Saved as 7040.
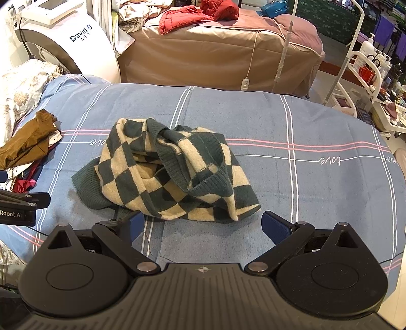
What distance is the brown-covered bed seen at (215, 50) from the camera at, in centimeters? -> 92.2
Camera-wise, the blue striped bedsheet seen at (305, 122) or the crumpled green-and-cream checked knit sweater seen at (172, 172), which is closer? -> crumpled green-and-cream checked knit sweater
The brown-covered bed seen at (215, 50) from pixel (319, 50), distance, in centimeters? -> 62.9
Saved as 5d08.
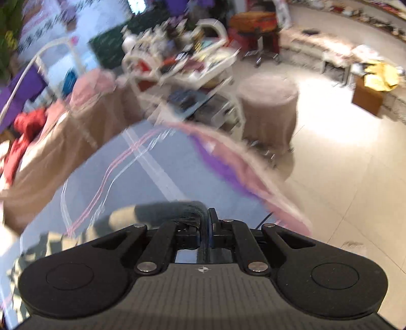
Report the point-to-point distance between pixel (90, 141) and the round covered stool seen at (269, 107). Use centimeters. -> 103.1
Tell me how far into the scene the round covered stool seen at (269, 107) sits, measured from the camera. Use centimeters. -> 73.3
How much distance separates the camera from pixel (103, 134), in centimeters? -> 109.2
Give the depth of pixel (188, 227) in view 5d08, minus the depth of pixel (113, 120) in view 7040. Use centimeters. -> -34.2
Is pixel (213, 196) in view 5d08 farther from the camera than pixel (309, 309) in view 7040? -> Yes
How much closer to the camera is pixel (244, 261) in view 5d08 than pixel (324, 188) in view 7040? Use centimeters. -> 28.9
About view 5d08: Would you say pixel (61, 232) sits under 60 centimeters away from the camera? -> Yes
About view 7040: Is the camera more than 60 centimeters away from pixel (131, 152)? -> No
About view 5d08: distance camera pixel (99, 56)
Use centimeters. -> 240.4
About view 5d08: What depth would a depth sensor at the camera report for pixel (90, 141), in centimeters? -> 101.7
